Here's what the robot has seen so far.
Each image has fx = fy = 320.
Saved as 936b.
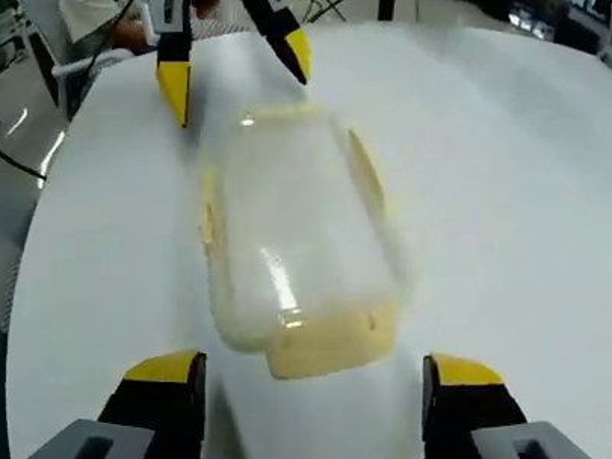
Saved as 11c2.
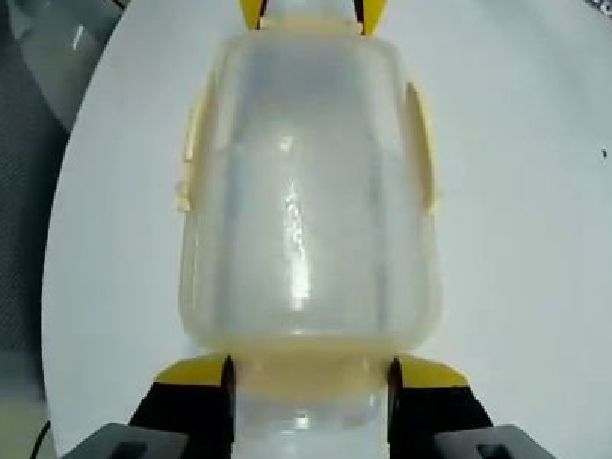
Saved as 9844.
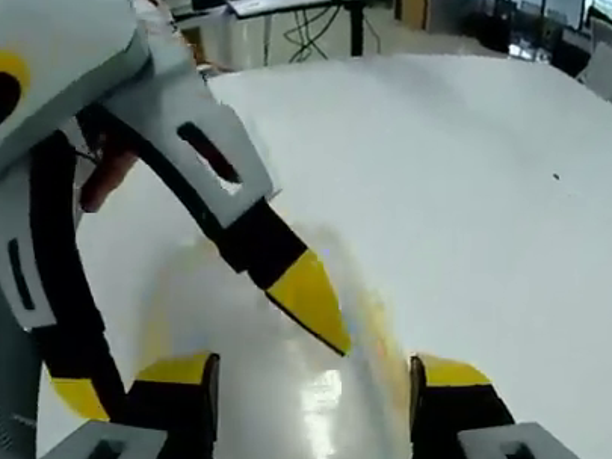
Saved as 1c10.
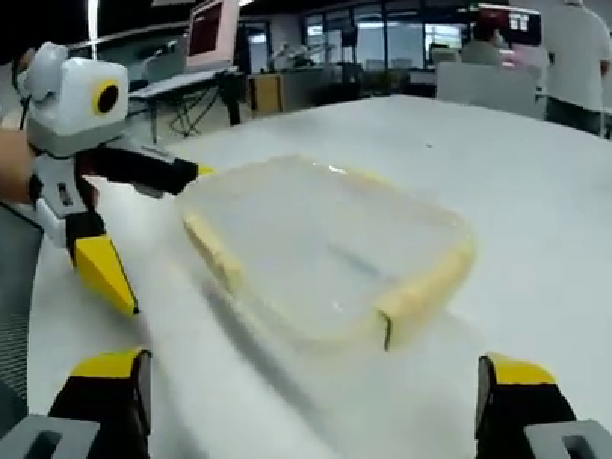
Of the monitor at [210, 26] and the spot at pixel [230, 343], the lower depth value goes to the spot at pixel [230, 343].
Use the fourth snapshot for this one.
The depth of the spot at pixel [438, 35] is 435.9 centimeters.
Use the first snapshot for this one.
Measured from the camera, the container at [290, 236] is 18.9 centimeters away.
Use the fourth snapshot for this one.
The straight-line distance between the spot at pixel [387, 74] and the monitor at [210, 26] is 467.4 centimeters.
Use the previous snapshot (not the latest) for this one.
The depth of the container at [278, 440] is 16.4 centimeters.
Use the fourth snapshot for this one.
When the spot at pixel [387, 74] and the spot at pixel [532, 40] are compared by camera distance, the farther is the spot at pixel [387, 74].
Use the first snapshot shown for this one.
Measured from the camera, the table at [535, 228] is 19.1 centimeters away.
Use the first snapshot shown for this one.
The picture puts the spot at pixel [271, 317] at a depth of 15.9 centimeters.
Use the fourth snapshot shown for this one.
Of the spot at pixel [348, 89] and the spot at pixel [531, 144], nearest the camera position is the spot at pixel [531, 144].
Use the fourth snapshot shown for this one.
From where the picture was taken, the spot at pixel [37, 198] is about 15.4 centimeters away.
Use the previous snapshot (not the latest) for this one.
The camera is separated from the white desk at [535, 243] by 25.0 centimeters.
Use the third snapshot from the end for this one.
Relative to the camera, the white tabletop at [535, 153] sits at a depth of 24.4 centimeters.
